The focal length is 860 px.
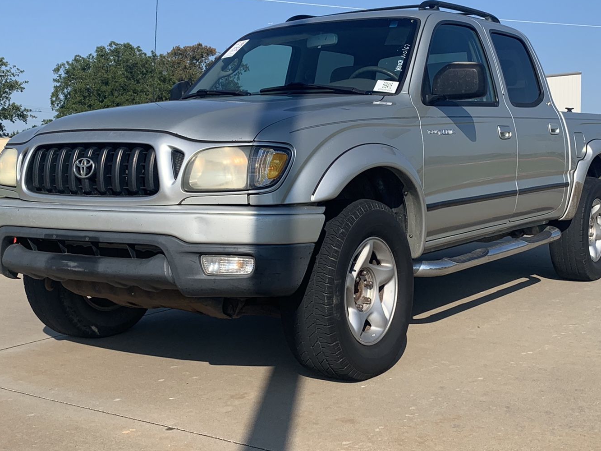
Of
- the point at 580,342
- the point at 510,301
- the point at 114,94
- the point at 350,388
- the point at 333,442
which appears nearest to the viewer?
the point at 333,442

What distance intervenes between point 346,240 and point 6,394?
1892mm

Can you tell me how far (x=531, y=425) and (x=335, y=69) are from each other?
2.69 m

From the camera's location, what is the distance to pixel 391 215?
4536 mm

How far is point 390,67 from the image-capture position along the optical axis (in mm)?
5247

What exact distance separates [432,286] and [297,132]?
3.59 meters

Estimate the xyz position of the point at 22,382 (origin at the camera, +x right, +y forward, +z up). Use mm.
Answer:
(-1475, 4610, -832)

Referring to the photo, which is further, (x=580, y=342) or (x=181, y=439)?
(x=580, y=342)

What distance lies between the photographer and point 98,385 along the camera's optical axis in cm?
453

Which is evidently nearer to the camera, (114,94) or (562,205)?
(562,205)

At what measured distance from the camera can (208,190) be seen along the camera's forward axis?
3982 mm

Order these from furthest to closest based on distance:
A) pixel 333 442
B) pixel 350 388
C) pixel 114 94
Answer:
pixel 114 94
pixel 350 388
pixel 333 442

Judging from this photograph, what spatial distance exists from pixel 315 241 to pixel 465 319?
2258 millimetres

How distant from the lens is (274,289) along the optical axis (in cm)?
389

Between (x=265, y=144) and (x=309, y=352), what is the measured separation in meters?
1.04

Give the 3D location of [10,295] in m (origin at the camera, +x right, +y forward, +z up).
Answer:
(-2.42, 7.22, -0.58)

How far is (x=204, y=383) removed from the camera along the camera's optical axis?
4.54m

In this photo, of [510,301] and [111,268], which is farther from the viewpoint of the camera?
[510,301]

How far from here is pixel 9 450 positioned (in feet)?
11.8

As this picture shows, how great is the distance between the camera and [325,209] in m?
4.33

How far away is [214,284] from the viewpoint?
3.90 m

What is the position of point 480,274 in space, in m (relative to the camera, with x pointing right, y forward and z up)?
(1.68, 7.96, -0.46)

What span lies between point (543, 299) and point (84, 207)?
12.9 ft
